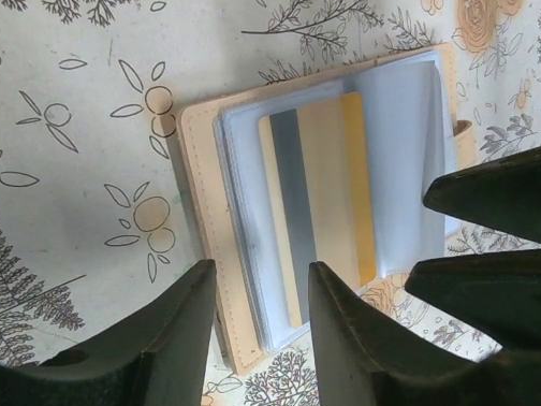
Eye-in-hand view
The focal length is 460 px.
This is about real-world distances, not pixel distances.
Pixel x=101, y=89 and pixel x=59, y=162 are 25 millimetres apart.
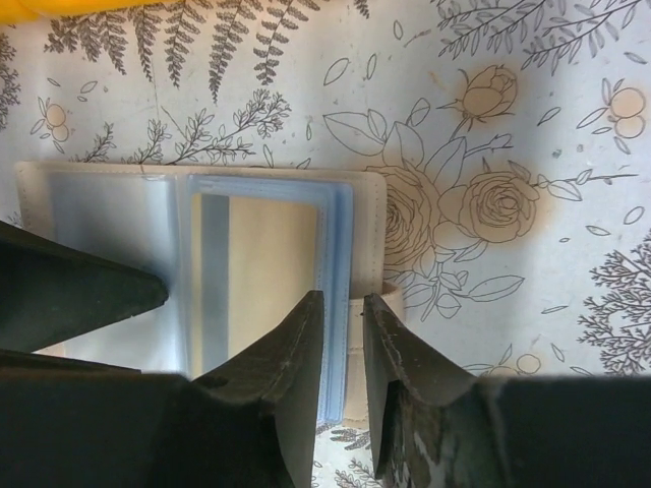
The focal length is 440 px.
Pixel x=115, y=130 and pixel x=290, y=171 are 81 millimetres apart.
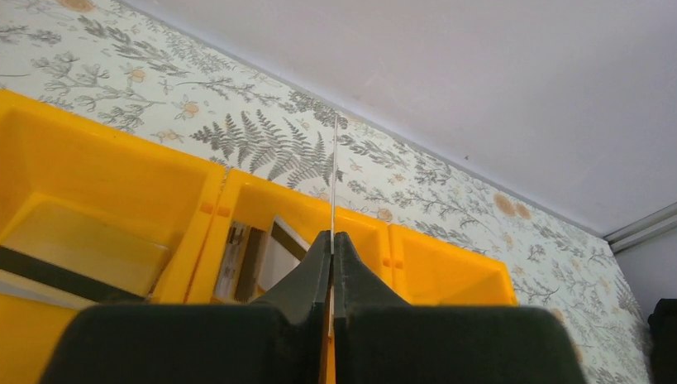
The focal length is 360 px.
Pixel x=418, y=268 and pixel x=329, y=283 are 204 millimetres apart.
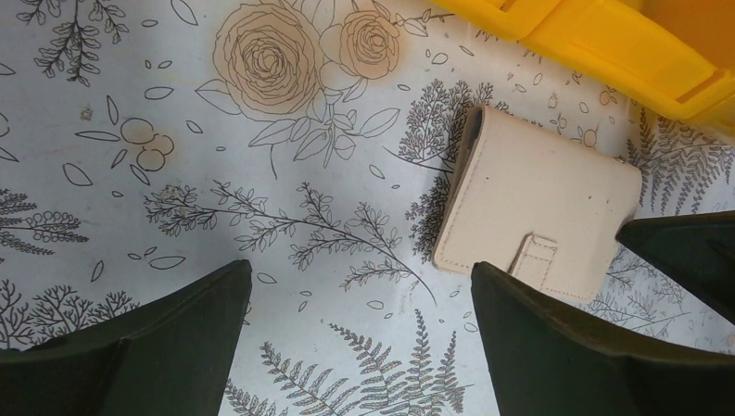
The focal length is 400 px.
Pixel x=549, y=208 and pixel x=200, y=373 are 162 millimetres apart.
